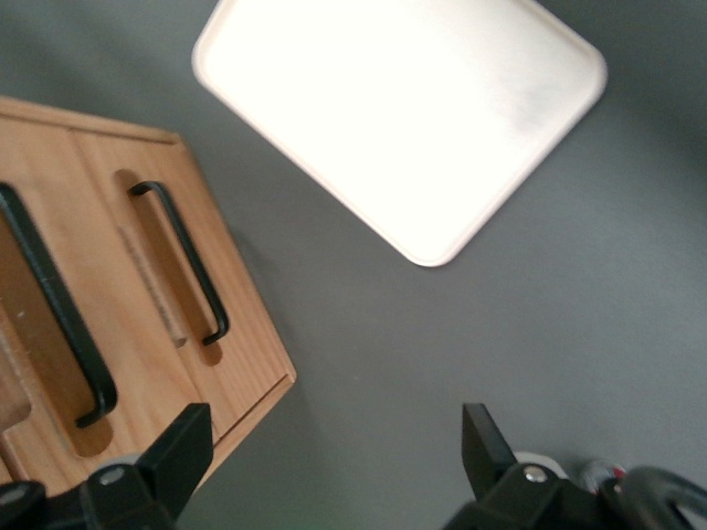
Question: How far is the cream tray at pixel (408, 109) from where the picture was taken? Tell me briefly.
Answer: Around 45.6 cm.

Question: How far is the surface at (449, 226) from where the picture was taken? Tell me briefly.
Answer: Around 46.8 cm.

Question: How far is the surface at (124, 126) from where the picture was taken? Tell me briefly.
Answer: Around 44.3 cm.

